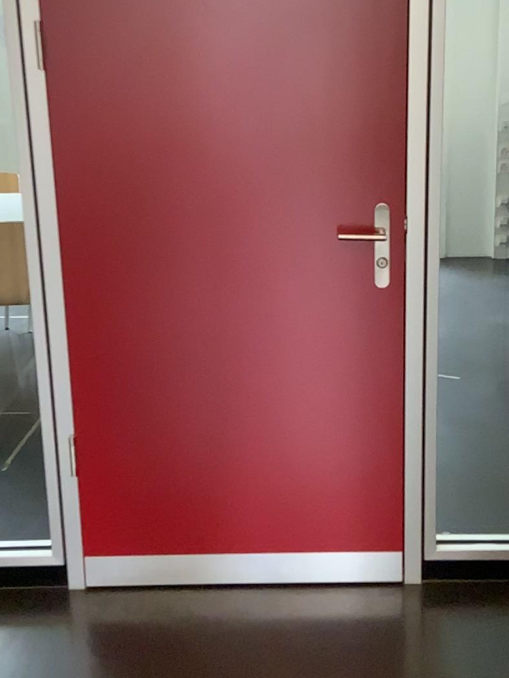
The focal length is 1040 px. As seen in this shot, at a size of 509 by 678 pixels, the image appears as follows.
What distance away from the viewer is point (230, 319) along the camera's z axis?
2.84 metres

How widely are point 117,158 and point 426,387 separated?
1032mm

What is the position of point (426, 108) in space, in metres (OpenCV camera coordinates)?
(0.44, -0.59, 2.61)

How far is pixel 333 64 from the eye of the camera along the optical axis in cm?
264

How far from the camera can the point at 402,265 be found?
275 cm

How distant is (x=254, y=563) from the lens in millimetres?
3021

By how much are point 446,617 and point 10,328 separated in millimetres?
2437

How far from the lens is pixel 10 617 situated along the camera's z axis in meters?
2.97

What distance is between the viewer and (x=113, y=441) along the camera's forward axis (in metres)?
2.96

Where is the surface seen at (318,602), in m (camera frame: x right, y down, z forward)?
(0.18, 0.75, 2.98)

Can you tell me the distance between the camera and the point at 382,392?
2.88 metres

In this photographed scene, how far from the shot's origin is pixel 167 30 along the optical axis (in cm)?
263

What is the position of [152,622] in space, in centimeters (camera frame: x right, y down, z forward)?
(-28, 79, 293)

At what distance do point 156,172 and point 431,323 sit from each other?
0.84 meters

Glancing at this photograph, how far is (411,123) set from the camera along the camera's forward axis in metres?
2.63
